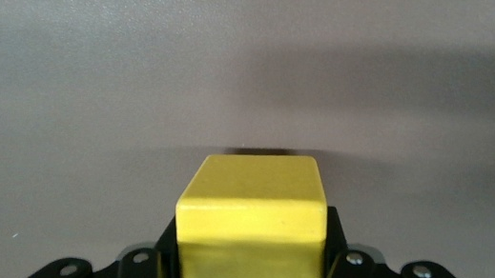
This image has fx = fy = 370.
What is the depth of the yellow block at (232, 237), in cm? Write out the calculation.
Actual size: about 4.9 cm
Edge pixels: (177, 237), (324, 237)
Size in pixels = 324 - 177 = 147 px
Depth = focal length * actual size / size in pixels = 370 * 4.9 / 147 = 12.3 cm
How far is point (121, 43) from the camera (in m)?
0.169
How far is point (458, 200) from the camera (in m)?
0.177
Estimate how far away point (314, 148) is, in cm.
17.5
